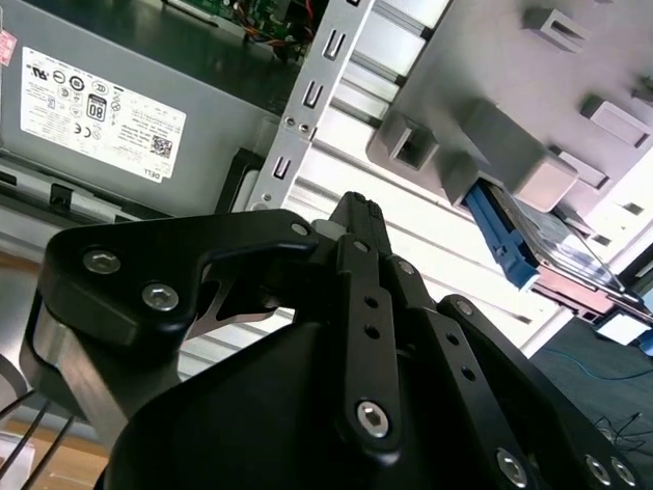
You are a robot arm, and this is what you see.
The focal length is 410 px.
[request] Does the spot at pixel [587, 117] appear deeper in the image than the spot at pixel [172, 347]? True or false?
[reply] True
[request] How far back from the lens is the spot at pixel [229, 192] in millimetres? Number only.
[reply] 208
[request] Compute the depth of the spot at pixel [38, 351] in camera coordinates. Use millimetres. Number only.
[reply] 81
